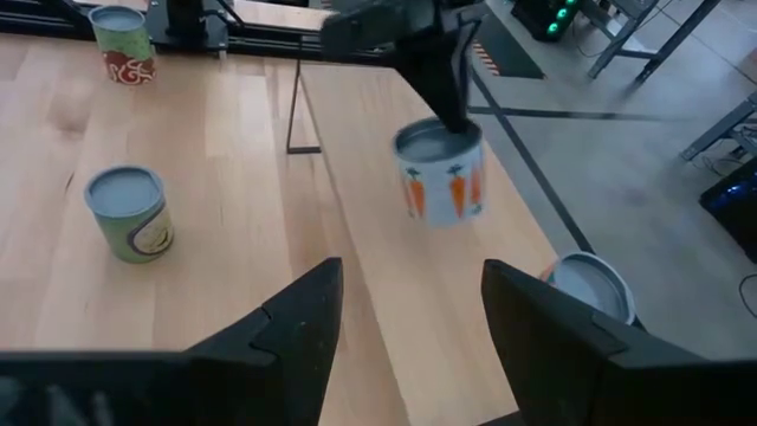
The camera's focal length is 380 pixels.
is the green can located at (124, 197) thinner than 4.2 cm across
(yes/no)
No

The green can located at (124, 197) — real length?
That's around 10.0 cm.

Compare the carrot can located at (440, 155) with the green can located at (124, 197): which one is closer to the camera?
The carrot can sits closer.

